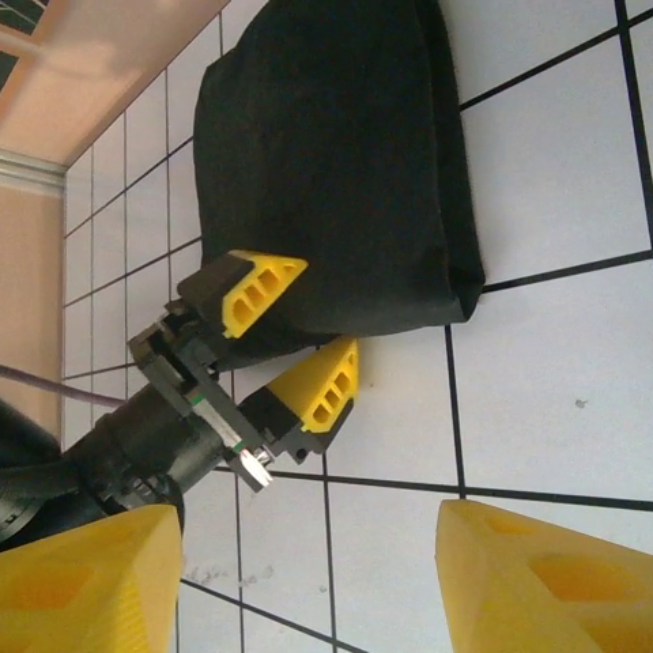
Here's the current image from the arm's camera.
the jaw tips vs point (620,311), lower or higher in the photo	lower
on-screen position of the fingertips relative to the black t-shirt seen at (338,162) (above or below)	below
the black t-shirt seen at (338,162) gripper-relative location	right: 0.020 metres, up: 0.025 metres, forward: 0.235 metres
